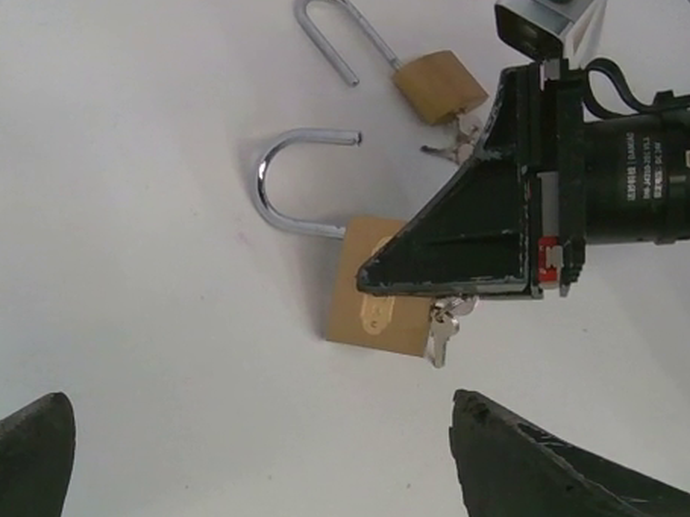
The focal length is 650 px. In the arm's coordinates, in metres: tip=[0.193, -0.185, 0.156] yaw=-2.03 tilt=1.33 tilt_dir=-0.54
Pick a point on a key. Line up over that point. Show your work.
Key: at (440, 334)
Spot straight below the gripper: (148, 515)
Gap right in the picture ~ 0.139 m
Gap up in the picture ~ 0.096 m
Picture right, in the arm's axes = (cos(yaw), sin(yaw)) = (cos(-2.03), sin(-2.03)) = (-0.443, -0.896)
Picture up, in the arm's axes = (-sin(yaw), cos(yaw)) = (0.896, -0.443)
Move = gap right * picture right + gap up * picture up = 0.139 * (-0.443, -0.896) + 0.096 * (0.896, -0.443) = (0.024, -0.167) m
Target = tip + move = (0.193, -0.185) + (0.024, -0.167) = (0.217, -0.352) m
Length of the move = sqrt(0.024**2 + (-0.167)**2) = 0.169 m
Lined up to begin with (within 0.02 m)? 0.169 >= 0.02, so no
